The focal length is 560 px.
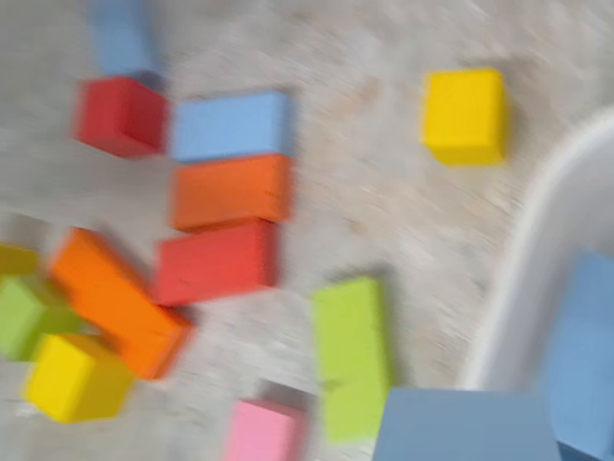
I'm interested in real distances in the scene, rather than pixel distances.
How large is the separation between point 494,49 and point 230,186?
0.143 m

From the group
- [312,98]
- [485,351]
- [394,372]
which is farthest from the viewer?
[312,98]

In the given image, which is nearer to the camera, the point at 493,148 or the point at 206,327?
the point at 493,148

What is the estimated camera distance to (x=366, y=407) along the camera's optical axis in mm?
238

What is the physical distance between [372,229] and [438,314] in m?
0.051

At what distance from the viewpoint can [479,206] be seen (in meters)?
0.239

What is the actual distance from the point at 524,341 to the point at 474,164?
9.1cm

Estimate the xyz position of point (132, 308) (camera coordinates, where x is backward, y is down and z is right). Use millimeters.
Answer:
(-314, 35, -81)

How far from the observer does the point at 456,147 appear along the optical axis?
0.224 m

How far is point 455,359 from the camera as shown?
23.3cm

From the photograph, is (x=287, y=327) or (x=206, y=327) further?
(x=206, y=327)

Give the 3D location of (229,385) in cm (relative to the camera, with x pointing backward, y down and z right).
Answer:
(-29.4, 6.9, -3.3)

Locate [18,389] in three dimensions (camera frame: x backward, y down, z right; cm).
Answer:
(-36.9, 8.1, -15.1)

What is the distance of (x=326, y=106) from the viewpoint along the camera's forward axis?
0.293 meters

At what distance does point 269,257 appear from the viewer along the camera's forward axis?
28.2cm

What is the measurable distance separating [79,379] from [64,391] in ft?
0.034

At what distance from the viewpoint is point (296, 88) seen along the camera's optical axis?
12.02 inches

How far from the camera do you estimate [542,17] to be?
238mm

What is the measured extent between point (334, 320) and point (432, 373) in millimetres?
48

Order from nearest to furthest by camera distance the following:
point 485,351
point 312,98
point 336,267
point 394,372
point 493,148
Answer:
point 485,351, point 493,148, point 394,372, point 336,267, point 312,98

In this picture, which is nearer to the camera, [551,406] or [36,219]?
[551,406]

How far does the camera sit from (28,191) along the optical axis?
39.8 centimetres

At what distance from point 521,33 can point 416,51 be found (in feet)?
0.175
